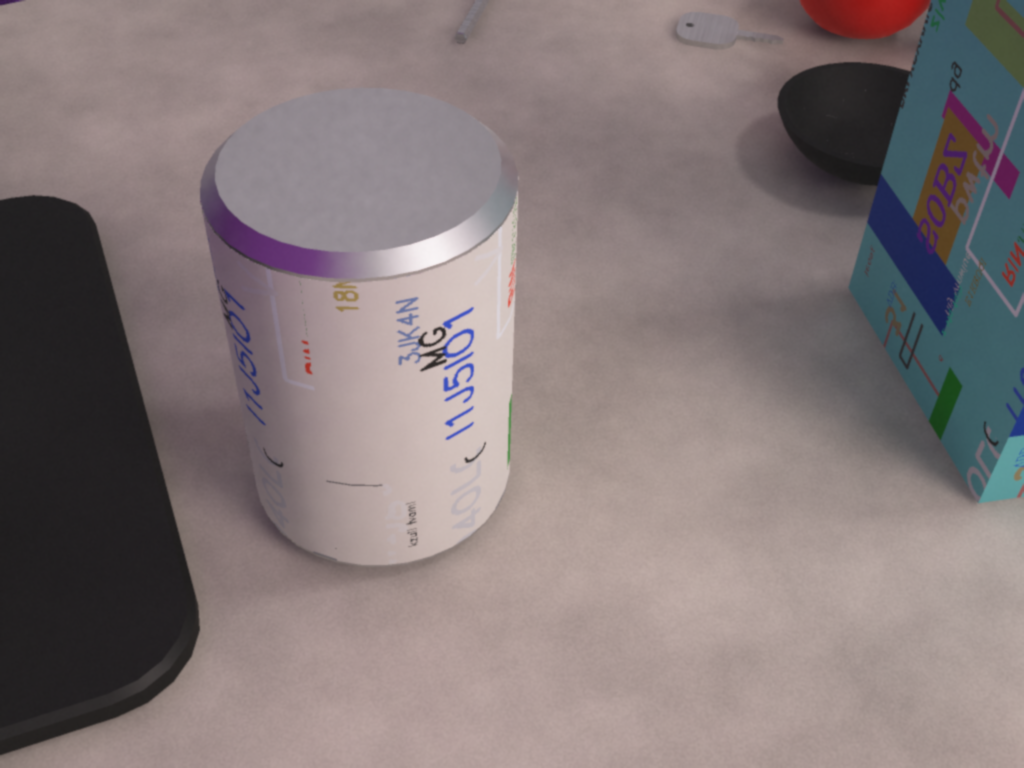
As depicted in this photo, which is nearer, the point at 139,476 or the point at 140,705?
the point at 140,705

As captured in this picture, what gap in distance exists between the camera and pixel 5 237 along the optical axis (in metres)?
0.41

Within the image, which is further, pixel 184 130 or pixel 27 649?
pixel 184 130

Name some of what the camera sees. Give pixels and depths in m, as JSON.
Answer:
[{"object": "key", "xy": [716, 31], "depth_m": 0.543}]

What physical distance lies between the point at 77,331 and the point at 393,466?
0.14m

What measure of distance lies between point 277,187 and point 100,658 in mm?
126

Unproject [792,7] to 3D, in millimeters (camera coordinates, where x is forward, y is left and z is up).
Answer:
(567, -133, 178)

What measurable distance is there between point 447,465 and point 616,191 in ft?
0.62

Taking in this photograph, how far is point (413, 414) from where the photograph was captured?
28.8 cm

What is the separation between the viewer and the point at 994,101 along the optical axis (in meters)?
0.32

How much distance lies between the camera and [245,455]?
0.36m

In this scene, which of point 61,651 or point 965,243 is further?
point 965,243

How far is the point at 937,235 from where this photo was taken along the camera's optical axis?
0.36 metres

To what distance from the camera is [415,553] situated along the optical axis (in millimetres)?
325

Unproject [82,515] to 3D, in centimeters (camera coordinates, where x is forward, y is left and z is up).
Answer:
(33.0, 11.8, -3.6)

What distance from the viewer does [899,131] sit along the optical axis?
37.1 cm

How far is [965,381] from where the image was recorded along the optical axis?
13.80 inches

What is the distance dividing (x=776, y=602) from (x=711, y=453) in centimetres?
5.5
